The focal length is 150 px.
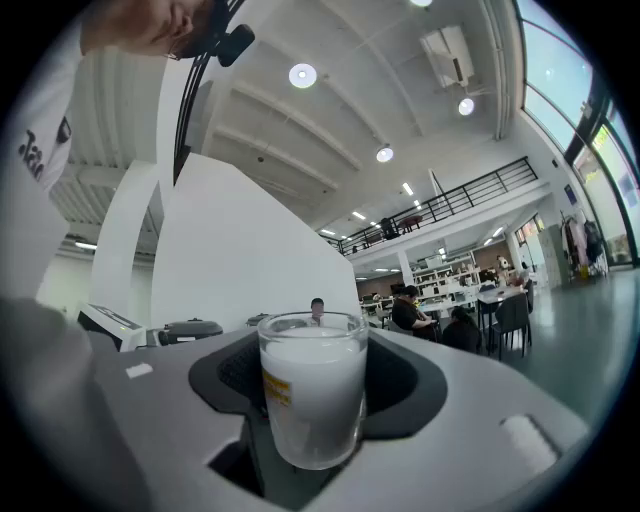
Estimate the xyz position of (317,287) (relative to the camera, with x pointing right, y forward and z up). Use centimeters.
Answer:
(-2.5, 260.1, -58.1)

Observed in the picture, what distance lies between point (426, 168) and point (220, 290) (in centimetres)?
622.5

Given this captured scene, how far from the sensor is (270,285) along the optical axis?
1.971 meters

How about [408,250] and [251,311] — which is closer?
[251,311]

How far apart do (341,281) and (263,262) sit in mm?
1774

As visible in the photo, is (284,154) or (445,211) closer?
(445,211)

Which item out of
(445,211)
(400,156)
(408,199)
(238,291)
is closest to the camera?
(238,291)

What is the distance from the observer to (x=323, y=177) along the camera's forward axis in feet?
17.816

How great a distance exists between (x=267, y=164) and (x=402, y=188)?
17.501 feet

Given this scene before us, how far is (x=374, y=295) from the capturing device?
7.440 m

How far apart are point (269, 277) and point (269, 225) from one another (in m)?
0.835

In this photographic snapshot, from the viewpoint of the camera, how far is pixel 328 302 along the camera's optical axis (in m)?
2.681

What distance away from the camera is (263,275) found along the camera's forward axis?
1.946 metres

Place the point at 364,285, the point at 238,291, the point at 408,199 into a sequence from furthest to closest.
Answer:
the point at 364,285
the point at 408,199
the point at 238,291

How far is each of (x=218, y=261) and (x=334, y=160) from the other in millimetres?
5098

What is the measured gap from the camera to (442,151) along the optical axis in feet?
11.358

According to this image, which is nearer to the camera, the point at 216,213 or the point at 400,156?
the point at 216,213

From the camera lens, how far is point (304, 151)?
4.432 metres

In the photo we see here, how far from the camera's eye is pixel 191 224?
1422 millimetres

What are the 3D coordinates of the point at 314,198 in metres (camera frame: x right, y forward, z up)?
(-0.198, 6.500, 2.506)

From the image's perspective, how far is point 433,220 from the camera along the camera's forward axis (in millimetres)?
4128

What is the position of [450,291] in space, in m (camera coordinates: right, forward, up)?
(3.555, 3.249, -1.003)

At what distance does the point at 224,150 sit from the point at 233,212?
3.701 metres
